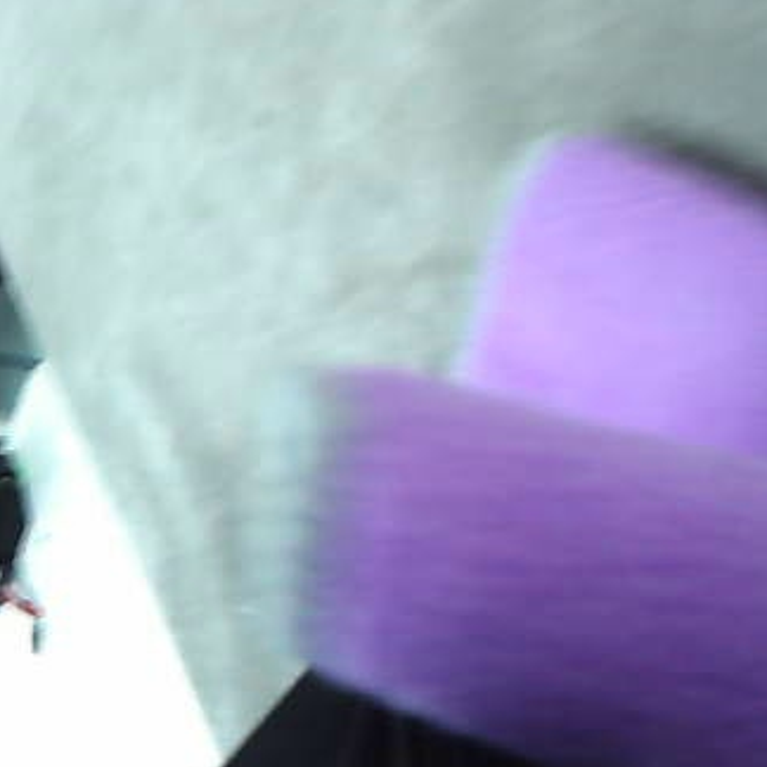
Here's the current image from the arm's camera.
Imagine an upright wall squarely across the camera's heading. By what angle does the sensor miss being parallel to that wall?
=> 36°
